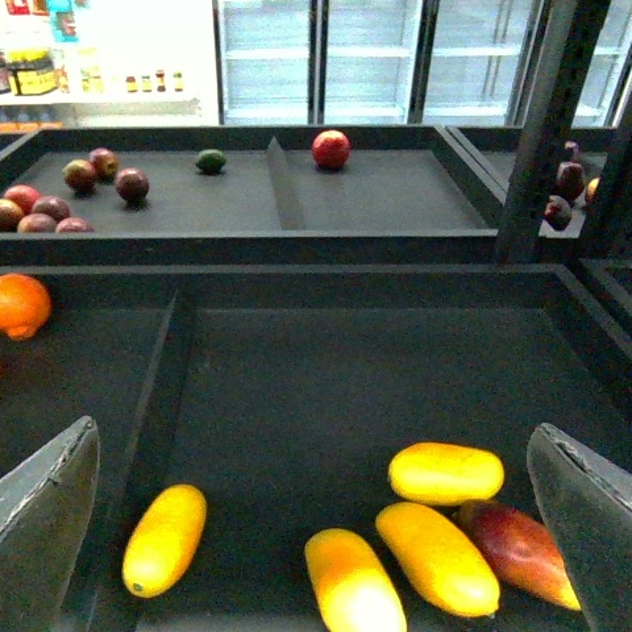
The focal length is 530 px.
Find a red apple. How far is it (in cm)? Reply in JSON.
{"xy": [332, 149], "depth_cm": 138.6}
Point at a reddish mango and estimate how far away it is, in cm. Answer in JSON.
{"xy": [519, 549], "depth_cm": 45.9}
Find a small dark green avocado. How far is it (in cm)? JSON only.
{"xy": [210, 159], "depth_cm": 139.0}
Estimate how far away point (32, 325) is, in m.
0.801
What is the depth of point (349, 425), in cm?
65.8
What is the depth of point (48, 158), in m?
1.547
